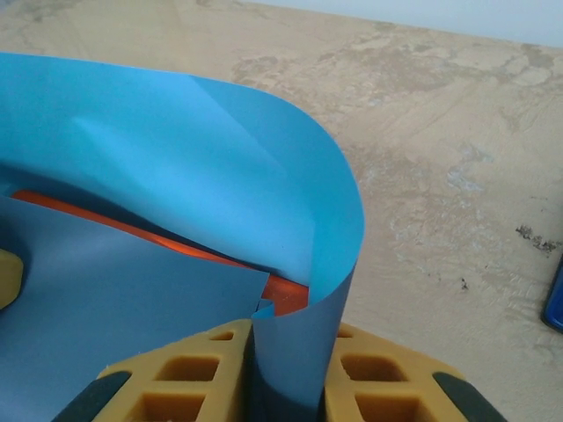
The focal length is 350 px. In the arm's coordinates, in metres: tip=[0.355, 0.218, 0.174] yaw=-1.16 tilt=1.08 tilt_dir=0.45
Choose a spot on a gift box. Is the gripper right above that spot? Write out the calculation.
Gift box: at (292, 296)
Where the gripper would land: (300, 401)
Offset right in the picture ≈ 0.002 m
Offset up in the picture ≈ 0.017 m
Picture right, in the arm's axes = (cos(yaw), sin(yaw)) = (cos(-1.16), sin(-1.16)) = (0.399, -0.917)
Picture up, in the arm's axes = (-sin(yaw), cos(yaw)) = (0.917, 0.399)
Move = offset right · picture right + offset up · picture up = 0.002 · (0.399, -0.917) + 0.017 · (0.917, 0.399) = (0.016, 0.005) m
Target = tip + move = (0.355, 0.218) + (0.016, 0.005) = (0.371, 0.223) m
Distance to move = √(0.016² + 0.005²) = 0.017 m
Lined up (within 0.02 m)? 0.017 < 0.02, so yes
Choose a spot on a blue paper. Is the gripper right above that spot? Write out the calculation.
Blue paper: at (193, 158)
Where the gripper would land: (300, 401)
Offset right in the picture ≈ -0.025 m
Offset up in the picture ≈ 0.045 m
Picture right, in the arm's axes = (cos(yaw), sin(yaw)) = (cos(-1.16), sin(-1.16)) = (0.399, -0.917)
Picture up, in the arm's axes = (-sin(yaw), cos(yaw)) = (0.917, 0.399)
Move = offset right · picture right + offset up · picture up = -0.025 · (0.399, -0.917) + 0.045 · (0.917, 0.399) = (0.031, 0.041) m
Target = tip + move = (0.355, 0.218) + (0.031, 0.041) = (0.386, 0.259) m
Distance to move = √(0.031² + 0.041²) = 0.051 m
Lined up (within 0.02 m)? 0.051 ≥ 0.02, so no
